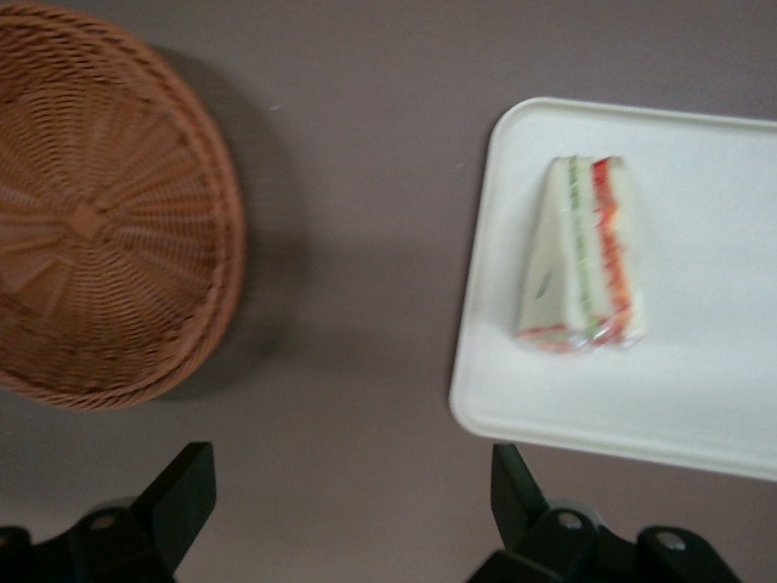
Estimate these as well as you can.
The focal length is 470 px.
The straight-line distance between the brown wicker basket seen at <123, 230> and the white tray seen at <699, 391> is 0.479 m.
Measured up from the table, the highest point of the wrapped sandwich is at 0.077 m.
